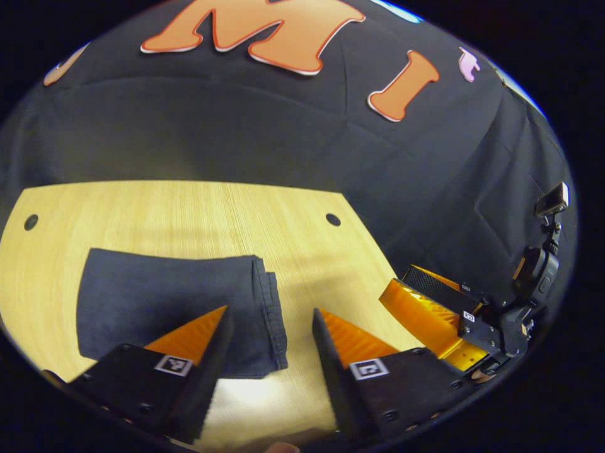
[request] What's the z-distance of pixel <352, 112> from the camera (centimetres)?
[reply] 46.7
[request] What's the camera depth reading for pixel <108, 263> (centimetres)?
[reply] 24.7
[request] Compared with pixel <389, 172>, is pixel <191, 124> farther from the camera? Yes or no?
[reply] No.
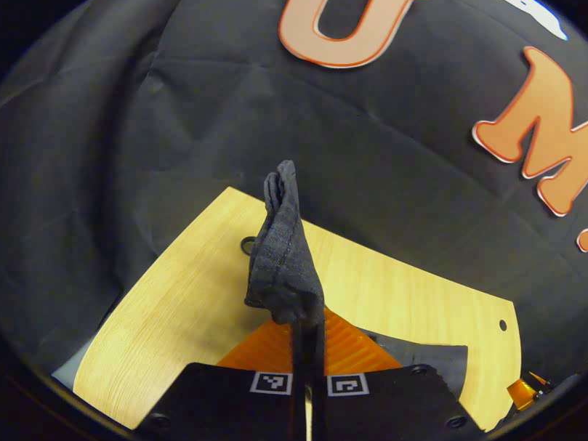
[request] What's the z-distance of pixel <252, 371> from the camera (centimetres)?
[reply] 6.7
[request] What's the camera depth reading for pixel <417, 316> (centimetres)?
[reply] 46.4
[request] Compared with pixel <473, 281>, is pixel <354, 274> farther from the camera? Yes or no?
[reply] No.
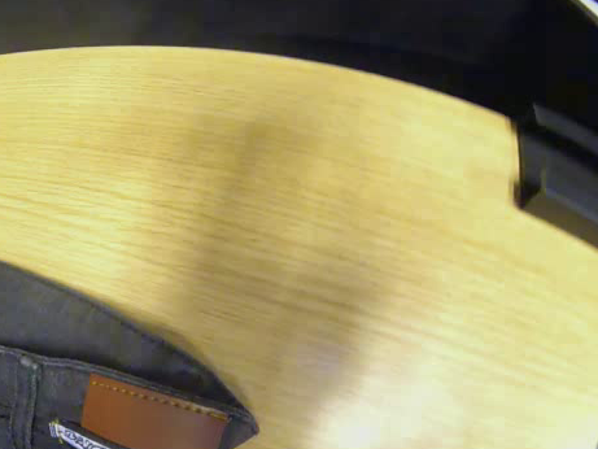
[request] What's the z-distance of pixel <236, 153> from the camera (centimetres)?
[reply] 17.8
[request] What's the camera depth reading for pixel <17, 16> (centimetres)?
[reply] 47.8
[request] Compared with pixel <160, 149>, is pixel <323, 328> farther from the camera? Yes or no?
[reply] No.
